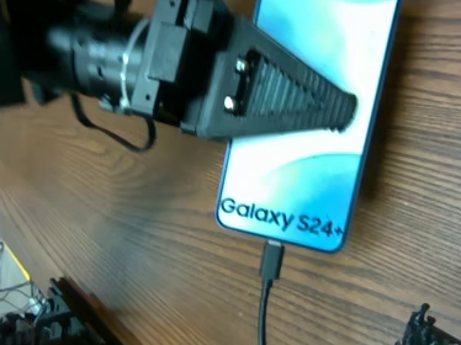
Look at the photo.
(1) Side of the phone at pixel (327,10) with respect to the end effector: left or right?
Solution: right
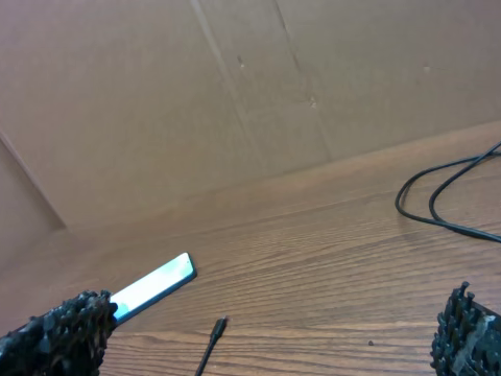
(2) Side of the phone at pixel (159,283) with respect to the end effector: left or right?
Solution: left
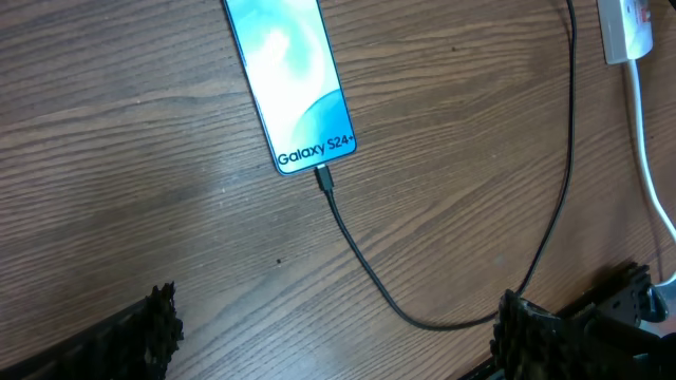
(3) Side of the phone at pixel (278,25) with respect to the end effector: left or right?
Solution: left
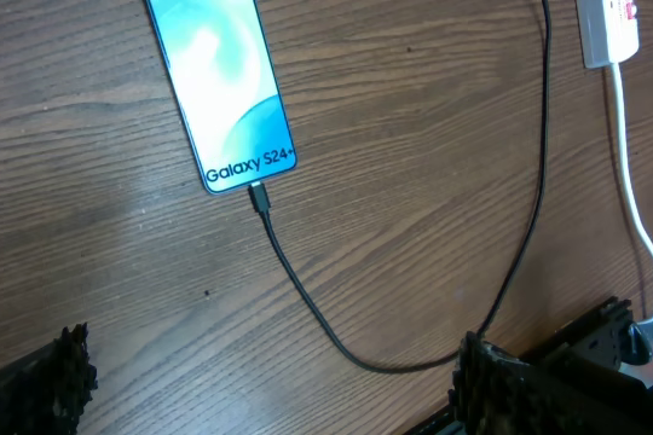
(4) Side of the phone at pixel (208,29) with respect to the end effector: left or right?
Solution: left
